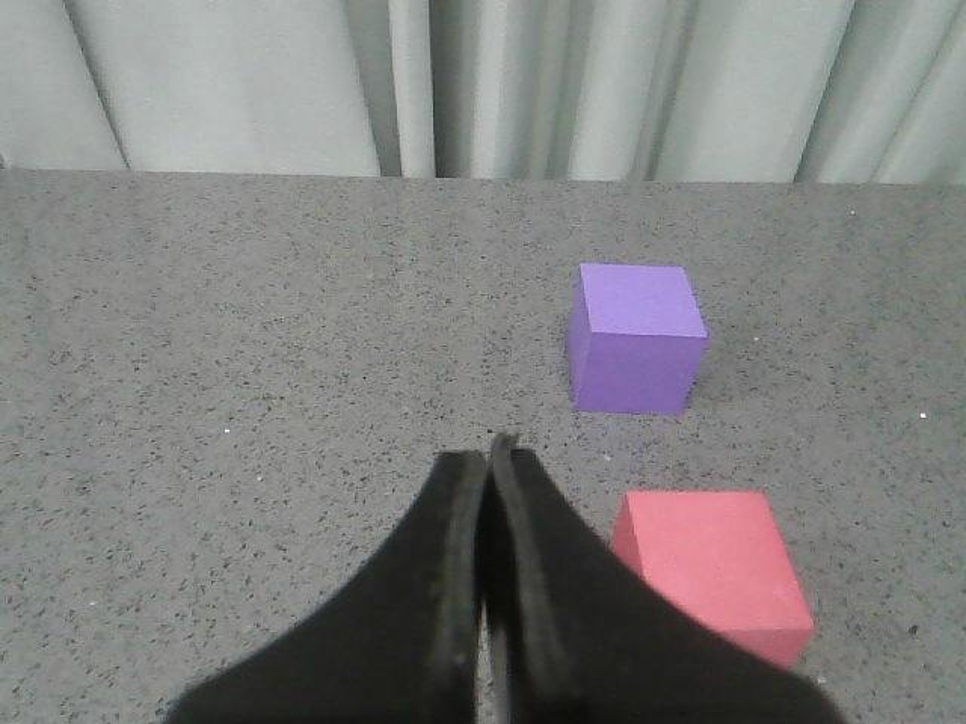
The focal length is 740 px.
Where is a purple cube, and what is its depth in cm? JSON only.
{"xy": [639, 332], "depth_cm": 38.1}
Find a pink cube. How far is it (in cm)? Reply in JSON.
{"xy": [710, 549], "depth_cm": 28.7}
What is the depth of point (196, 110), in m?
0.567
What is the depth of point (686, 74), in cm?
60.1
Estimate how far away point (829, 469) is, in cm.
39.7
